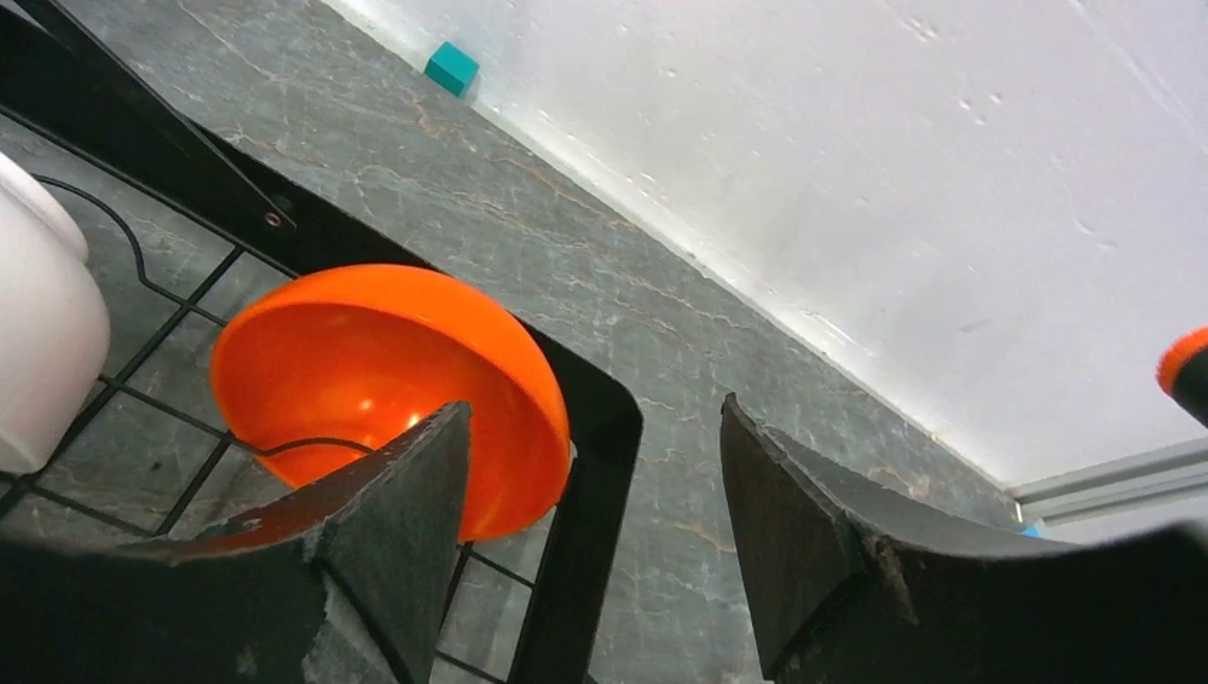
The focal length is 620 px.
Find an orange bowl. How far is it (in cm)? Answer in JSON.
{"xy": [371, 342], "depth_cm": 19.3}
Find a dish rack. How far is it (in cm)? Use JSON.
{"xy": [282, 227], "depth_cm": 21.9}
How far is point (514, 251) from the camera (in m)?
0.342
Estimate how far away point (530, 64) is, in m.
0.381
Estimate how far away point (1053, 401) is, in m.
0.477
